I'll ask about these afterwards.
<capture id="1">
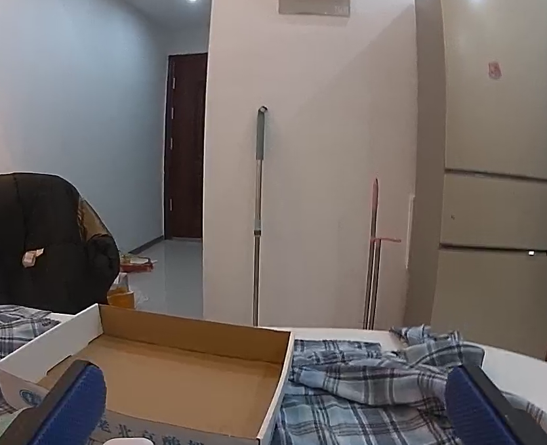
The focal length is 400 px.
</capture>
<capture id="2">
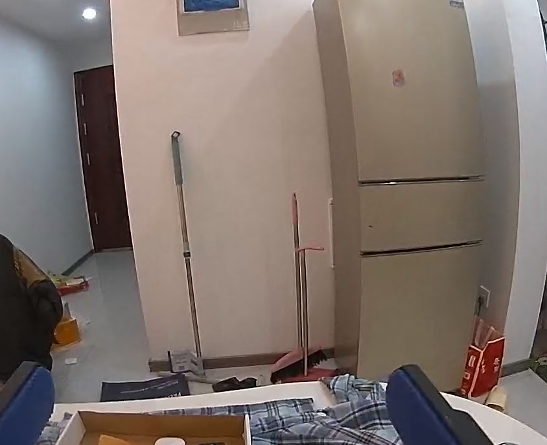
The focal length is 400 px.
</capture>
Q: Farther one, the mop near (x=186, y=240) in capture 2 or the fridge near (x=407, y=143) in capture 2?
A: The mop
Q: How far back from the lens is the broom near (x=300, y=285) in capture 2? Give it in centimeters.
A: 164.3 cm
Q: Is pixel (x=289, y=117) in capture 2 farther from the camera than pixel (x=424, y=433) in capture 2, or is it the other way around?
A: Pixel (x=289, y=117) in capture 2
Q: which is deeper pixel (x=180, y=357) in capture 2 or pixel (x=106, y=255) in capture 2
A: Pixel (x=106, y=255) in capture 2
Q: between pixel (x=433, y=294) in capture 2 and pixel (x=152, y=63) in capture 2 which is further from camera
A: Pixel (x=152, y=63) in capture 2
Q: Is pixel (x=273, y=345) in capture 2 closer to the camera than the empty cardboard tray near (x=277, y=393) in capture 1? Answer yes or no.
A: No
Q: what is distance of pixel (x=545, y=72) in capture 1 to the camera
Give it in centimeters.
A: 110.9 cm
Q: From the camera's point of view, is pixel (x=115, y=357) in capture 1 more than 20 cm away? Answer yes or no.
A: Yes
